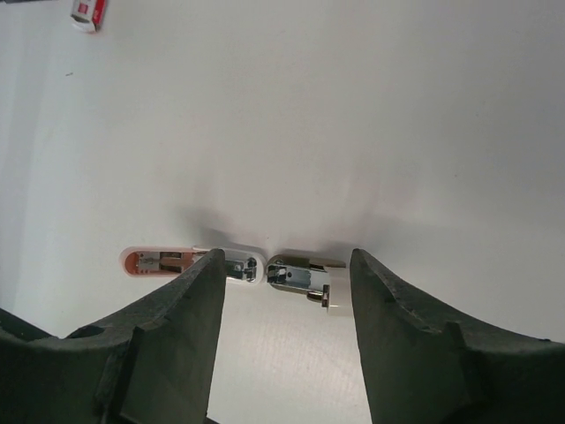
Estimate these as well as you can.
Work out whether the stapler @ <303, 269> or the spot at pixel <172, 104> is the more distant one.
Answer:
the spot at pixel <172, 104>
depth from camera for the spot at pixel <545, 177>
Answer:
~214 millimeters
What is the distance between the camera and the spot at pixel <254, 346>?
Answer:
~305 millimeters
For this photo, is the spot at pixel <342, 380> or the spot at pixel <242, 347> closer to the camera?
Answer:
the spot at pixel <342, 380>
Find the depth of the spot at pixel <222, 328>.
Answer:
~321 millimeters
